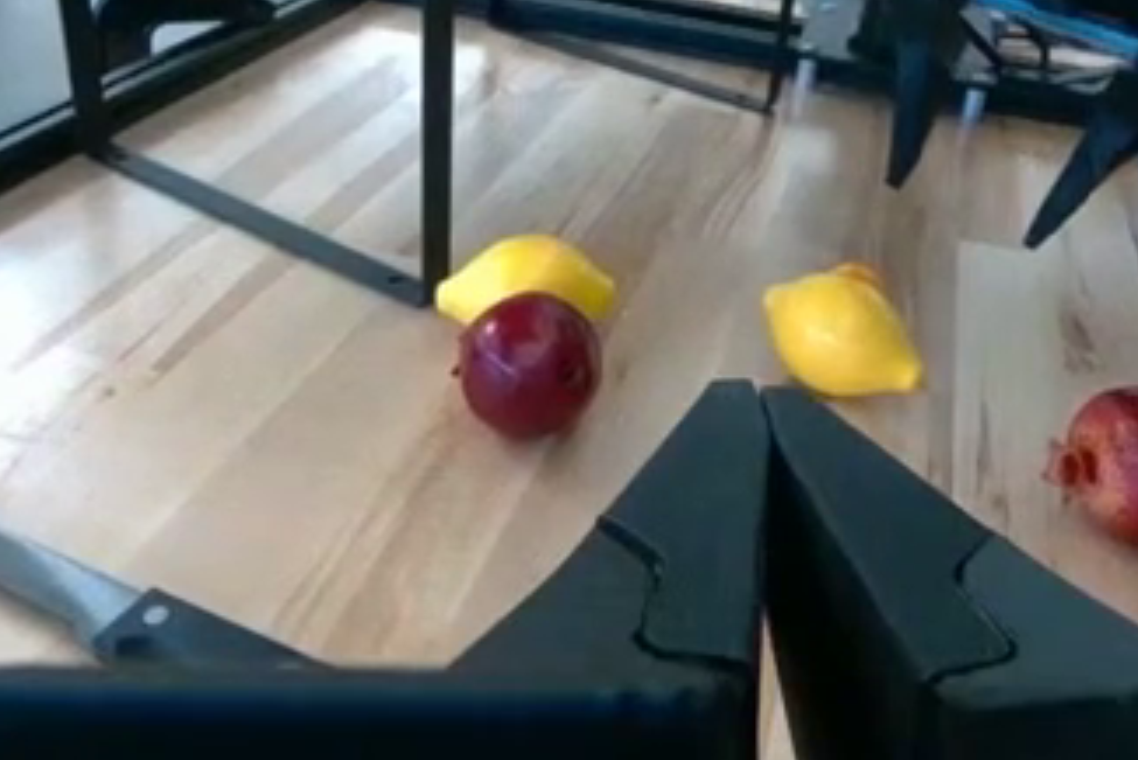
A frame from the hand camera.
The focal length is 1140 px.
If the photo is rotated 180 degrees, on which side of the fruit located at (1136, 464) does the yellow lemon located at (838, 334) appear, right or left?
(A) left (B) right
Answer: (B) right
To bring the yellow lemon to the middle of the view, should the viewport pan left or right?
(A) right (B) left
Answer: (A) right
